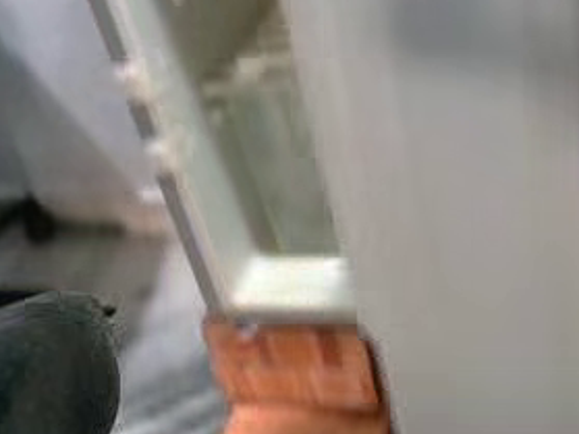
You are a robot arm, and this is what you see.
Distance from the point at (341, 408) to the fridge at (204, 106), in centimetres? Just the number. 38.8
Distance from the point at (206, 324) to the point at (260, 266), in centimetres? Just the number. 9.7
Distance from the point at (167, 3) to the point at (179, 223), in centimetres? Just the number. 21.8
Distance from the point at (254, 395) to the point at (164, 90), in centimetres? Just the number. 40.9
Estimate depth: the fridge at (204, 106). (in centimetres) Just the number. 88.1
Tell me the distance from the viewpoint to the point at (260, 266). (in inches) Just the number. 38.2
